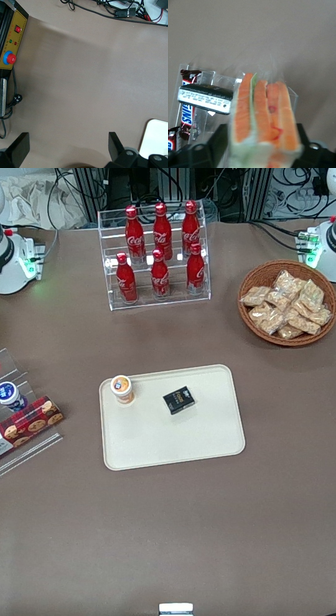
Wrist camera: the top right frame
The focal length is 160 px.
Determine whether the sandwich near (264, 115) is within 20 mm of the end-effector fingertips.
no
